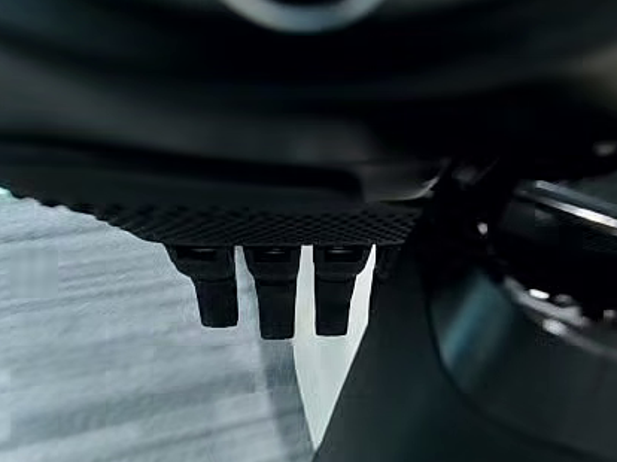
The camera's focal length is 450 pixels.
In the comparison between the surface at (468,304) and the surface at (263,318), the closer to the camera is the surface at (468,304).
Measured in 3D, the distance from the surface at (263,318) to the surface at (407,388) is 10.0 cm.
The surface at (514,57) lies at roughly 5.1 cm from the camera.
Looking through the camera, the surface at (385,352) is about 7.6 cm away.
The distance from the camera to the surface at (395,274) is 7.8 cm.
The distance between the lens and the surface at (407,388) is 7.1 cm.
